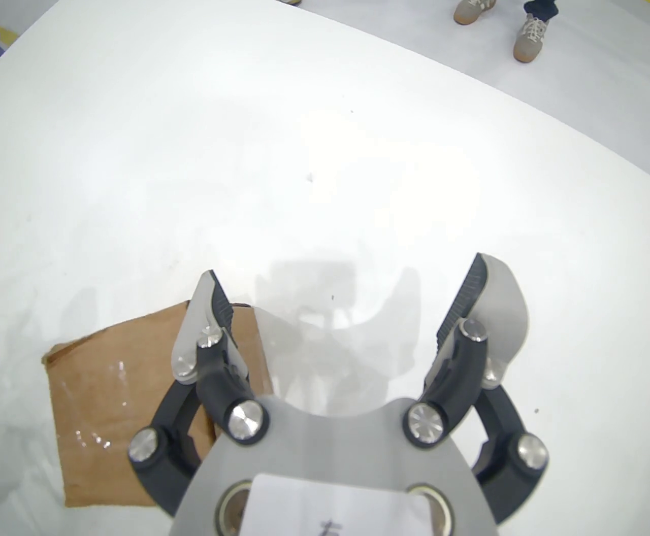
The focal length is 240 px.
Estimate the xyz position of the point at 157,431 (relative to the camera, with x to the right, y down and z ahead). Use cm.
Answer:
(-4.8, 5.0, 6.1)

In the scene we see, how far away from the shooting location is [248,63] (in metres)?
0.251

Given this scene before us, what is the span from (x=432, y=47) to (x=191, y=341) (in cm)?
145.0

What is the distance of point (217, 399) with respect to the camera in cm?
6.3

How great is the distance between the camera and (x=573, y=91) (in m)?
0.994

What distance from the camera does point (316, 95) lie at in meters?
0.240

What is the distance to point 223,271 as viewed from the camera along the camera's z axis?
0.644 ft

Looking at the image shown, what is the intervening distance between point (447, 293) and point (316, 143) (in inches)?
6.81

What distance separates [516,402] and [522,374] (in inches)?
0.82

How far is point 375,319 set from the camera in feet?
0.613

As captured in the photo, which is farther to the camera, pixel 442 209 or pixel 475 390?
pixel 442 209

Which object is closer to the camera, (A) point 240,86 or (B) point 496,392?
(B) point 496,392

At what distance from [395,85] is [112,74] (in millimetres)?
317

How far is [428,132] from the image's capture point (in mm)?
228

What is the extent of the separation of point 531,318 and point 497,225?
3.13 inches

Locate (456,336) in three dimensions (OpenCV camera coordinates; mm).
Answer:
(38, 25, 72)

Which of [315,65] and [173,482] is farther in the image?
[315,65]

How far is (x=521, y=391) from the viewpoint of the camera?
17.3cm

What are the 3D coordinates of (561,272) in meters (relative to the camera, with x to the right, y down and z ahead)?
(0.190, 0.018, 0.195)

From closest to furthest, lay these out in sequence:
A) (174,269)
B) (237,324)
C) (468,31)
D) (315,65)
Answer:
(237,324) < (174,269) < (315,65) < (468,31)

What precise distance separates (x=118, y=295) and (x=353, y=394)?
0.207m

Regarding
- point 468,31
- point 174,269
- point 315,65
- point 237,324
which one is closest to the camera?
point 237,324

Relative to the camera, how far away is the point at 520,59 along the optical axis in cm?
102.4
